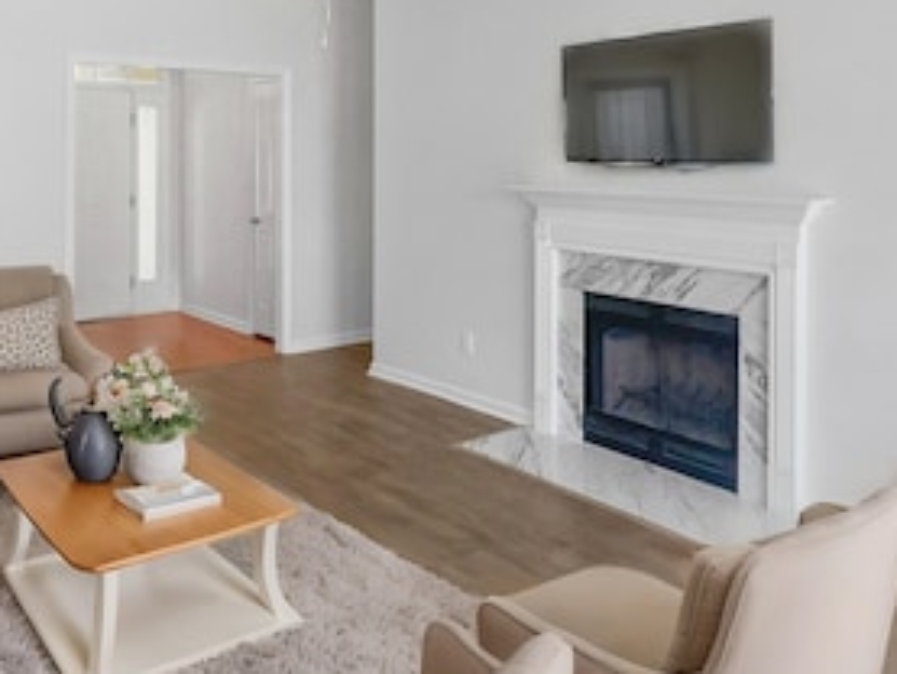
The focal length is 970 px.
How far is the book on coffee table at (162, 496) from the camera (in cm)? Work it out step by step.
Edges: (124, 507), (216, 488)
True size ≈ 29.2 cm
Apparent size = √((216 - 124)² + (507 - 488)²) = 94 px
Distance from the camera = focal length × true size / apparent size = 970 × 29.2 / 94 = 301.3 cm
